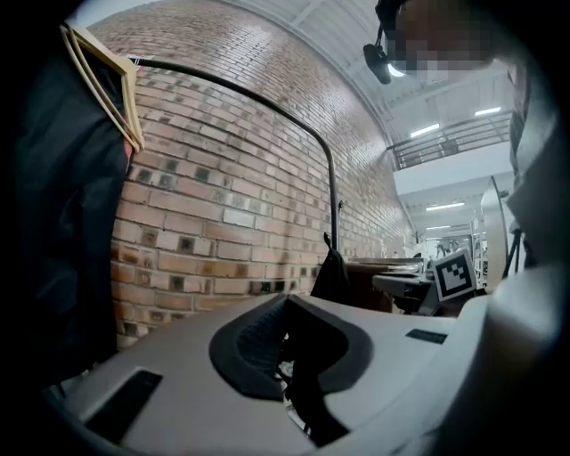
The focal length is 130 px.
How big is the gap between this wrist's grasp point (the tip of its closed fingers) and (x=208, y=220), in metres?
0.41

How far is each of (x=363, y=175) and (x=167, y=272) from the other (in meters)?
1.69

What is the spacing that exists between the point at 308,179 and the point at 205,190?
1.734ft

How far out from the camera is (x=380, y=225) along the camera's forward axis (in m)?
1.46

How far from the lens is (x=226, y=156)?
0.46m

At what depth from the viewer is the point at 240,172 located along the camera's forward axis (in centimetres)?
49.6

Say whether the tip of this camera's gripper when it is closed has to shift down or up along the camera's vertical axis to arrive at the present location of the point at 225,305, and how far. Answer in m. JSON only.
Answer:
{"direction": "down", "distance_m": 0.220}

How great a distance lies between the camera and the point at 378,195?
1.56 meters

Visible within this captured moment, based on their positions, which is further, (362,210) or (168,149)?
(362,210)

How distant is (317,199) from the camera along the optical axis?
75.1 cm

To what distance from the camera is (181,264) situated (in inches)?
13.69

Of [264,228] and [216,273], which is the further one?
[264,228]

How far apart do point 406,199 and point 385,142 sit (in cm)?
179.7

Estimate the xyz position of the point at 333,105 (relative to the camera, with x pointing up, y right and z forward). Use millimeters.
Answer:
(1370, 541, 1163)

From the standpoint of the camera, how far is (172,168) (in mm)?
348

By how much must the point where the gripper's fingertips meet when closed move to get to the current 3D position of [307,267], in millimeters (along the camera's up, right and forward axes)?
(-151, 103, 543)

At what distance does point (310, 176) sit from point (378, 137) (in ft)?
11.09

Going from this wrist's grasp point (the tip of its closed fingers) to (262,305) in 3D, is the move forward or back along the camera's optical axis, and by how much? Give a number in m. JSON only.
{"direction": "back", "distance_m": 0.020}

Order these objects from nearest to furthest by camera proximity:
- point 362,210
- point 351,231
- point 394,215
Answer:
point 351,231
point 362,210
point 394,215

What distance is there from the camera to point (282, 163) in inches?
24.71

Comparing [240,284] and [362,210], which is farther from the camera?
[362,210]

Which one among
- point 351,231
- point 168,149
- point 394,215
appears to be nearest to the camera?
point 168,149

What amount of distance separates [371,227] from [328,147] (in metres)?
1.10

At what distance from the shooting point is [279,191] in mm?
597

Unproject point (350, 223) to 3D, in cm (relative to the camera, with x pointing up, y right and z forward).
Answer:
(2.2, 49.2, 96.1)

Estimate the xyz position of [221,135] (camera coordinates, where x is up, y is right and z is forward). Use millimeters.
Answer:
(369, -259, 454)

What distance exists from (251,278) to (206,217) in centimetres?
27.1
